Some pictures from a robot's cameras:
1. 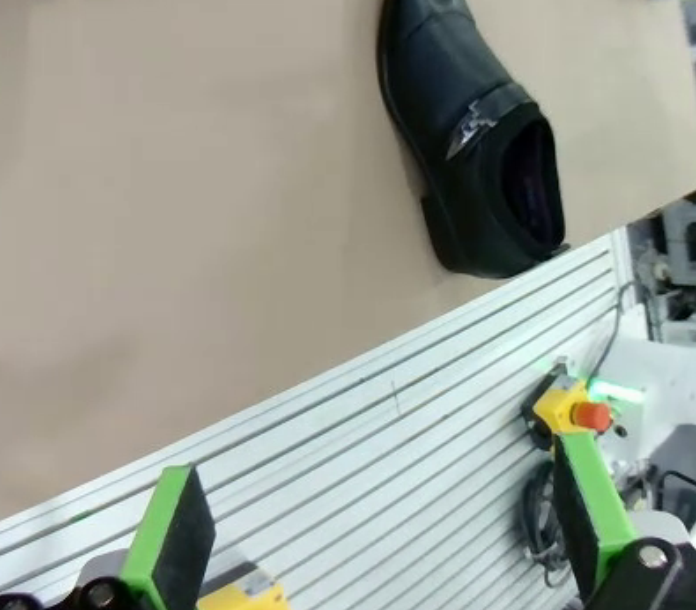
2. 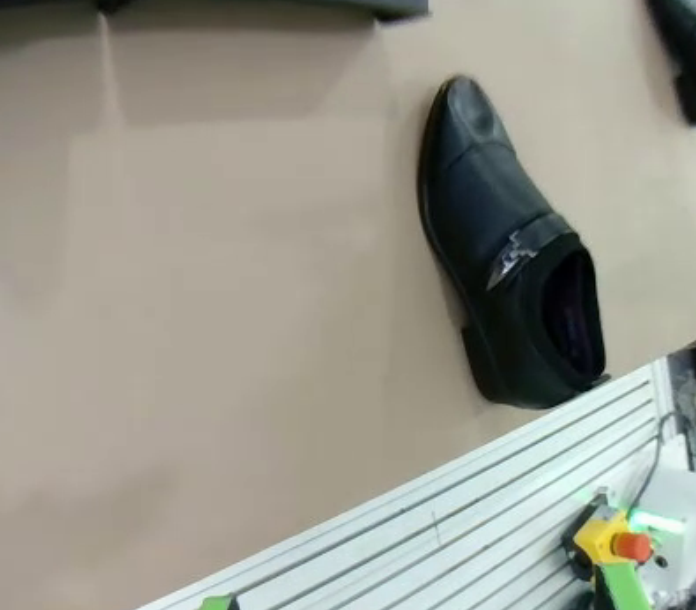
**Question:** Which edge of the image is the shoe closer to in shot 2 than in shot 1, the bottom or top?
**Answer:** bottom

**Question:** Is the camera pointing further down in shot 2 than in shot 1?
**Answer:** no

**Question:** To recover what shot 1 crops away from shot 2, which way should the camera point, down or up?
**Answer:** up

